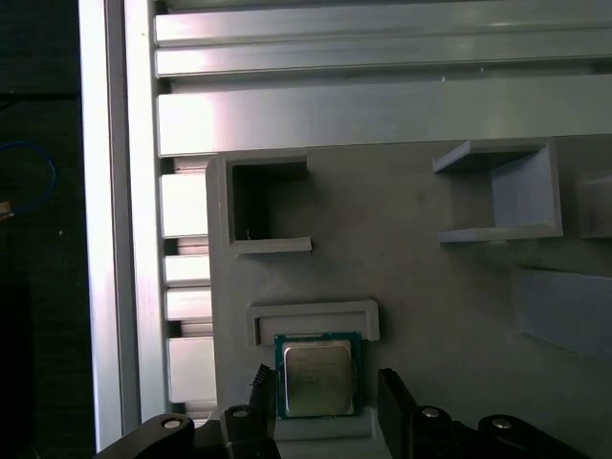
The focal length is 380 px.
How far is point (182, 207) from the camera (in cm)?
18.5
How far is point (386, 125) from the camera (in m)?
0.185
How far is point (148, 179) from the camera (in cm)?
18.5
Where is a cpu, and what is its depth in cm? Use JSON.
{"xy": [317, 377], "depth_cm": 16.2}
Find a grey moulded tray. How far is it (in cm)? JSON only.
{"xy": [422, 278], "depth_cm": 17.8}
